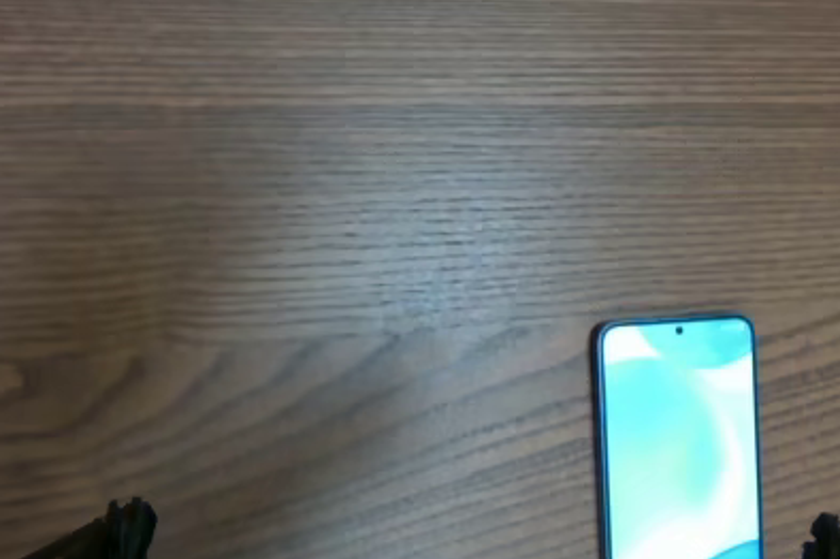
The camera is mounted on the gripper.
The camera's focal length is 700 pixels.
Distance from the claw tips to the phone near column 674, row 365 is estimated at 217 mm.
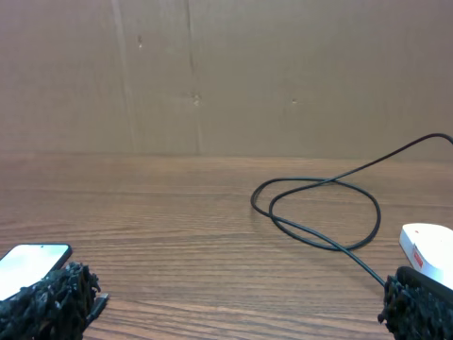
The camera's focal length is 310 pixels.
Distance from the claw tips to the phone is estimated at 376 mm.
